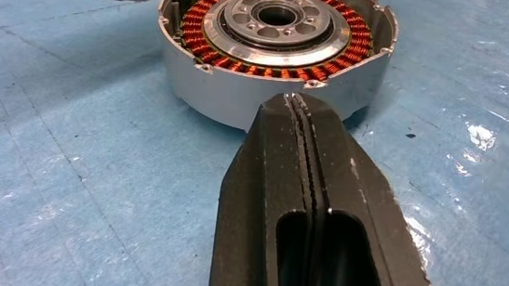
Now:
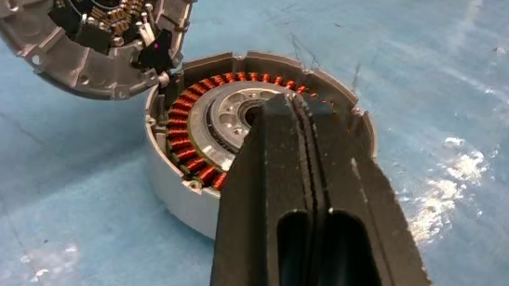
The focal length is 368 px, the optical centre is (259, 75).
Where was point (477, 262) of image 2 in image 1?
out of view
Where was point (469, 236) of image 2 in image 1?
[503, 123]
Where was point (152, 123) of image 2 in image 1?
[165, 22]
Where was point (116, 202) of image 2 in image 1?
[140, 105]
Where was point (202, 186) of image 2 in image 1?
[214, 67]
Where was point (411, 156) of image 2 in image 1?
[439, 58]
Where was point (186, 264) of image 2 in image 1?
[211, 151]
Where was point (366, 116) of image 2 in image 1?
[387, 10]
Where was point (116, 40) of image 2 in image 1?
out of view
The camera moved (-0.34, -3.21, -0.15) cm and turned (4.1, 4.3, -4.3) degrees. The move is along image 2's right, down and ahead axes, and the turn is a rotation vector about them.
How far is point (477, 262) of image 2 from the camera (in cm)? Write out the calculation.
In image 1: out of view, so can't triangulate
Depth ≈ 14.7 cm
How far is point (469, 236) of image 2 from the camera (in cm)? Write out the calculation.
In image 1: (503, 123)
Lens distortion: small
With the camera's turn undone = (503, 123) rotated by (-4.1, -4.3, 4.3) degrees = (463, 164)
Parallax in y = 164 - 236 = -72 px
Pixels from centre = 164 - 75 = 89 px
Depth = (focal length × move down - pixels from centre × move ahead) / parallax = (368 × (-3.21) - 89 × (-0.15)) / (-72) = (-1181.28 - (-13.35)) / (-72) = -1167.93 / (-72) = 16.2 cm
